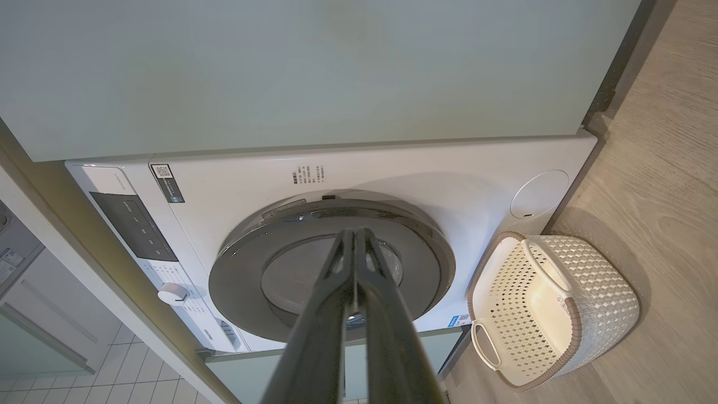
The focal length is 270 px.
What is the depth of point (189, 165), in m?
0.347
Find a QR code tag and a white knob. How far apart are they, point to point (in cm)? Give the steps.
QR code tag: at (160, 169), depth ~ 34.5 cm
White knob: at (173, 293), depth ~ 50.2 cm
Offset in the image plane ~ 23.2 cm
Depth offset = 50.2 - 34.5 = 15.7 cm
Distance = sqrt(offset in the image plane**2 + depth offset**2) = sqrt(23.2**2 + 15.7**2) = 28.0 cm
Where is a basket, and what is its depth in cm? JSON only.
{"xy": [552, 302], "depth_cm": 56.7}
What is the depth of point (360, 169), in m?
0.393
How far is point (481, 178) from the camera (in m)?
0.438
